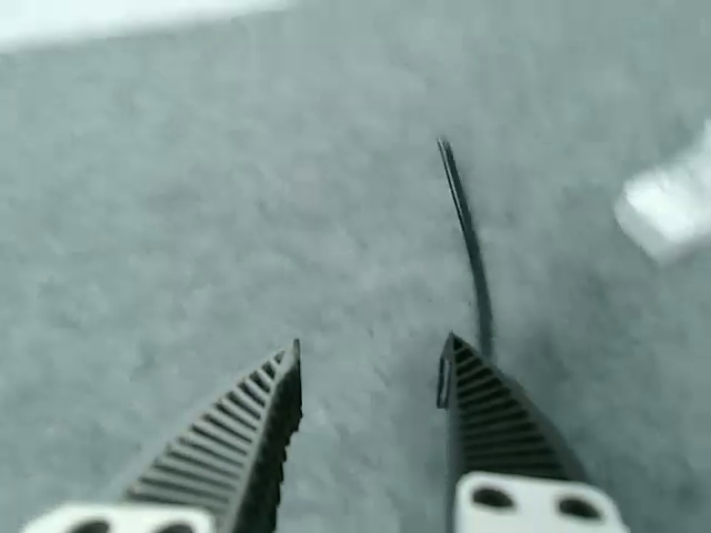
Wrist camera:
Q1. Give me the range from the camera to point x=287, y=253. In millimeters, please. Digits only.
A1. 241

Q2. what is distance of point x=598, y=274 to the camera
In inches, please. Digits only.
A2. 8.2

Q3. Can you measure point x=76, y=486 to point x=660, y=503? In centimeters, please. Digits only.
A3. 21.3

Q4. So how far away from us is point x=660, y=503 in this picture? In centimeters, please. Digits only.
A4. 16.3

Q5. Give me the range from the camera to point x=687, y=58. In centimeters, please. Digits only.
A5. 26.8

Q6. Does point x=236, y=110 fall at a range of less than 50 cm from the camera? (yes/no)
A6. yes

